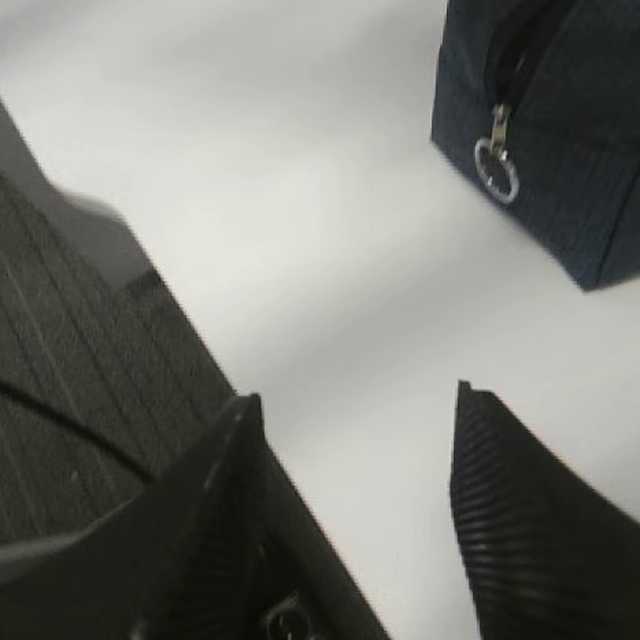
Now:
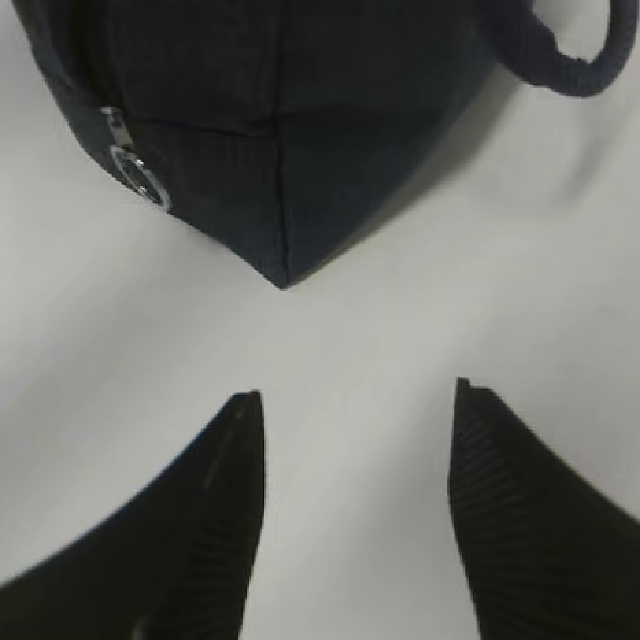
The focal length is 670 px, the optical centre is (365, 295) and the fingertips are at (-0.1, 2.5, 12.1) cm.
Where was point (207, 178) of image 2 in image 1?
[560, 181]
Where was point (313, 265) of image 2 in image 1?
[624, 275]
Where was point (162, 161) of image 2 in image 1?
[523, 159]
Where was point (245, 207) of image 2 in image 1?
[584, 212]
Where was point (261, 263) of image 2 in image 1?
[575, 264]
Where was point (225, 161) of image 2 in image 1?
[584, 168]
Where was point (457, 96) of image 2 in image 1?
out of view
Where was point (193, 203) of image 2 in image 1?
[531, 200]
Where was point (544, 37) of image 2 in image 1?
out of view
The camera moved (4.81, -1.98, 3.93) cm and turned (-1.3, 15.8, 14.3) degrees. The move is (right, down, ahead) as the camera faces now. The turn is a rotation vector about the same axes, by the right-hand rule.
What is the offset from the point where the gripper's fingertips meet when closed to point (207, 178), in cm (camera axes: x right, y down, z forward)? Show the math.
In image 1: (560, 181)
Lens distortion: small
Corrected for the turn = (560, 181) rotated by (1.3, -15.8, -14.3) degrees = (338, 149)
Shift in x = 338 - 207 = 131 px
Pixels from centre = 338 - 365 = -27 px
Depth = (focal length * move right - pixels from centre * move ahead) / shift = (670 * 4.81 - (-27) * 3.93) / 131 = (3222.7 - (-106.11)) / 131 = 3328.81 / 131 = 25.4 cm
Right of the camera = (x - centre x) * depth / focal length = (207 - 365) * 25.4 / 670 = -6.0 cm
Down from the camera = (y - centre y) * depth / focal length = (178 - 295) * 25.4 / 670 = -4.4 cm
Offset = (right, down, depth) - fingertips = (-6.0, -4.4, 25.4) - (-0.1, 2.5, 12.1) = (-5.9, -6.9, 13.3) cm
Would the fingertips close on that exact spot? no
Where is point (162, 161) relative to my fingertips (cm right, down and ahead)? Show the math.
In image 1: (523, 159)
Lens distortion: small
Corrected for the turn = (523, 159) rotated by (1.3, -15.8, -14.3) degrees = (298, 134)
Shift in x = 298 - 162 = 136 px
Pixels from centre = 298 - 365 = -67 px
Depth = (focal length * move right - pixels from centre * move ahead) / shift = (670 * 4.81 - (-67) * 3.93) / 136 = (3222.7 - (-263.31)) / 136 = 3486.01 / 136 = 25.6 cm
Right of the camera = (x - centre x) * depth / focal length = (162 - 365) * 25.6 / 670 = -7.8 cm
Down from the camera = (y - centre y) * depth / focal length = (161 - 295) * 25.6 / 670 = -5.1 cm
Offset = (right, down, depth) - fingertips = (-7.8, -5.1, 25.6) - (-0.1, 2.5, 12.1) = (-7.7, -7.6, 13.5) cm
Would the fingertips close on that exact spot? no
